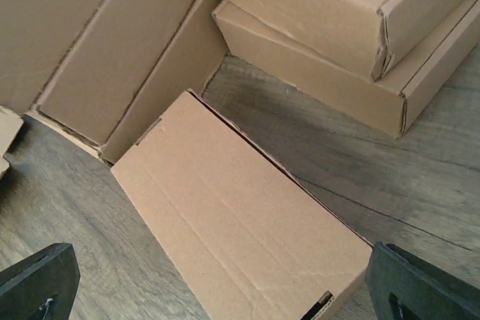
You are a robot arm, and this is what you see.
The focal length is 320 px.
**Question:** In the wrist camera image, what side-to-side and up-down translation aligns the tool tip with the paper box at (25, 4)? Measure in meters. Leave out the unit. Count right and up as positive.
**Answer:** -0.120, 0.069

**Question:** The cardboard at (260, 251), left or right of the fingertips, and how much? Measure in meters. Leave out the unit. Positive means right.
**Answer:** 0.022

